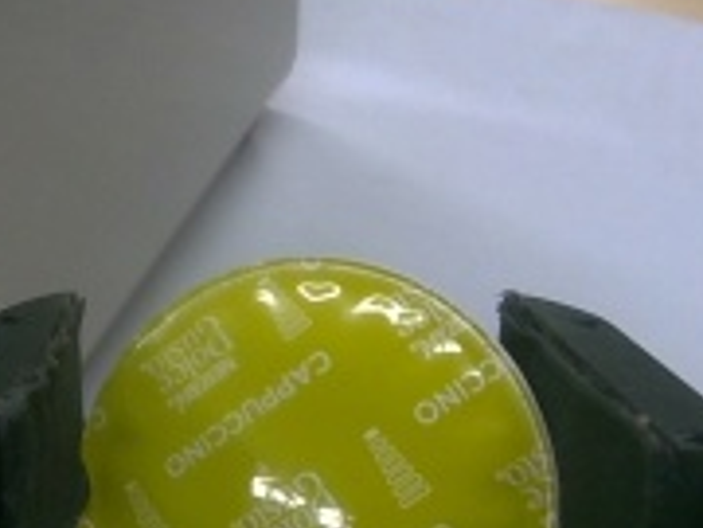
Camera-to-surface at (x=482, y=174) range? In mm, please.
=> Approximately 282 millimetres.
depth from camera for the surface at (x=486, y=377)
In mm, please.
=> Approximately 85 millimetres.
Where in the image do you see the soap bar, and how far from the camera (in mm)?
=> Soap bar not found.
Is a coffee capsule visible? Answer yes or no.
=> Yes.
